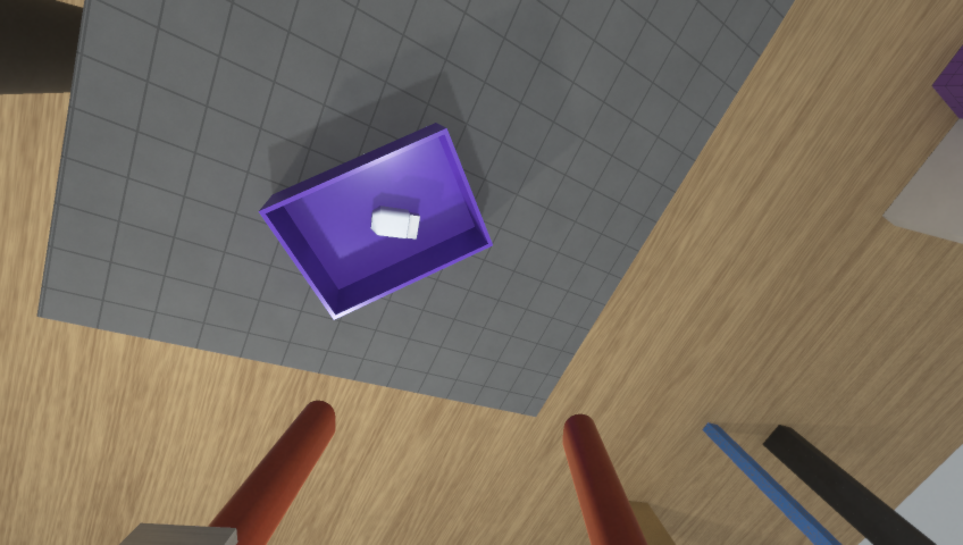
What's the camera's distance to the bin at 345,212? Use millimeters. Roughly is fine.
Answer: About 351 mm from the camera.
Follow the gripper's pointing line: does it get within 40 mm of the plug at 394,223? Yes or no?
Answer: No.
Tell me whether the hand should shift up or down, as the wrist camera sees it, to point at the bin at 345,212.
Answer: Up, in the image.
